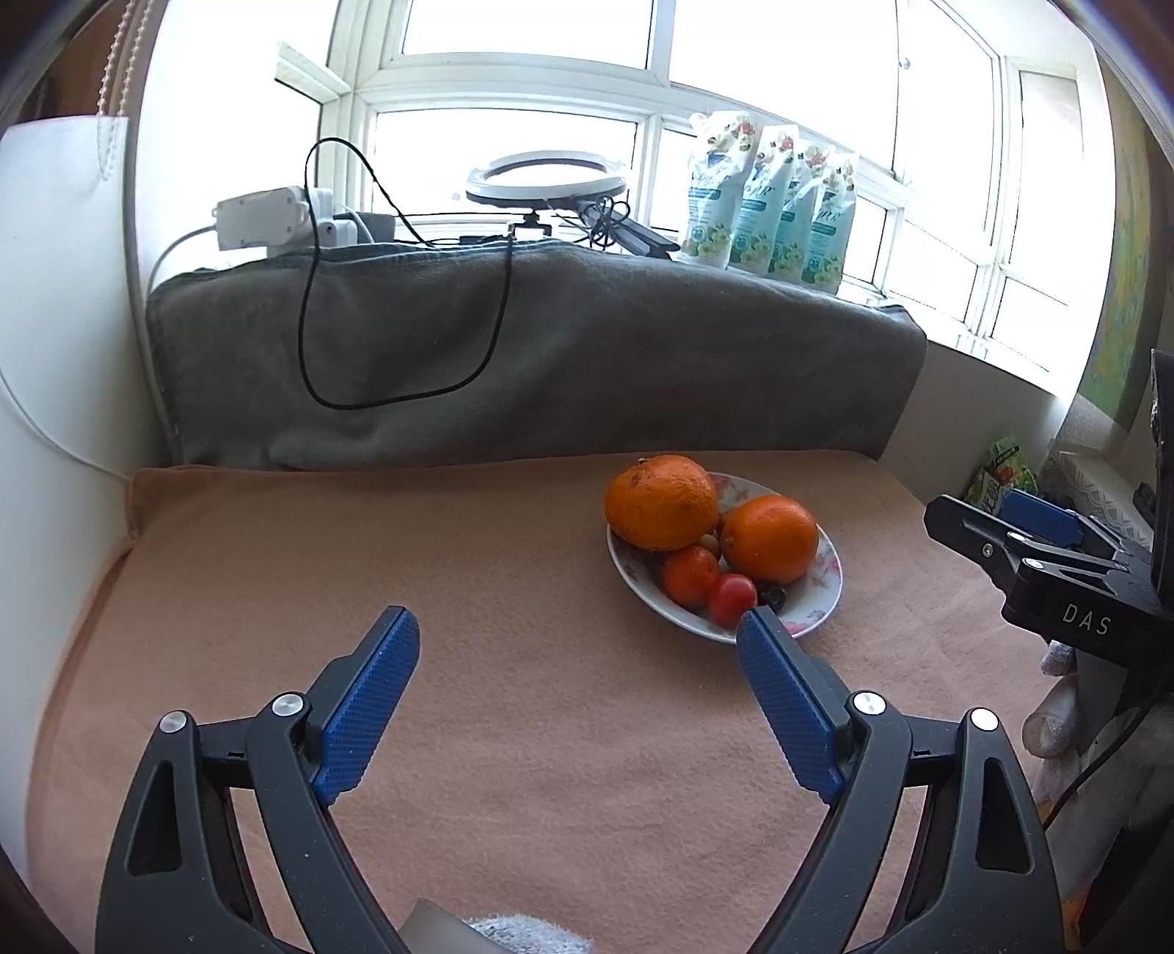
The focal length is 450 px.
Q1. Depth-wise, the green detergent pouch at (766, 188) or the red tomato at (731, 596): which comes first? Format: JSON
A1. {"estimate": "red tomato"}

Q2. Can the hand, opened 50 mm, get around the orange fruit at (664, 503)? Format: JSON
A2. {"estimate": false}

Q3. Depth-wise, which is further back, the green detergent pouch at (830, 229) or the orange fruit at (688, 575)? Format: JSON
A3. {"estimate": "green detergent pouch"}

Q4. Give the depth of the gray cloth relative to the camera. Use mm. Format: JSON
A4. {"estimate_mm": 341}

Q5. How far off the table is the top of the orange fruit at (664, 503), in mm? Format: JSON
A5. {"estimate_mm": 82}

